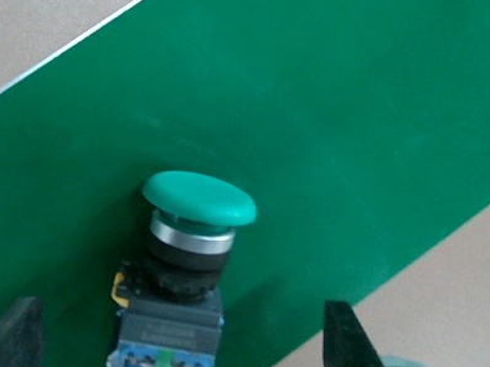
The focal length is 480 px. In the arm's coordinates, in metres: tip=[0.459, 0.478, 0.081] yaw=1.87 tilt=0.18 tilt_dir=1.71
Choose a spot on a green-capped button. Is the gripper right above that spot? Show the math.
Green-capped button: at (179, 298)
Where the gripper would land: (187, 313)
Gap right in the image ≈ -0.003 m
Gap up in the image ≈ 0.006 m
Image right, in the arm's axes = (cos(yaw), sin(yaw)) = (cos(1.87), sin(1.87)) = (-0.295, 0.956)
Image up, in the arm's axes = (-sin(yaw), cos(yaw)) = (-0.956, -0.295)
Move = gap right × image right + gap up × image up = -0.003 × (-0.295, 0.956) + 0.006 × (-0.956, -0.295) = (-0.005, -0.005) m
Goal = tip + move = (0.459, 0.478) + (-0.005, -0.005) = (0.454, 0.473) m
Distance to move = √((-0.005)² + (-0.005)²) = 0.007 m
Lined up (within 0.02 m)? 0.007 < 0.02, so yes
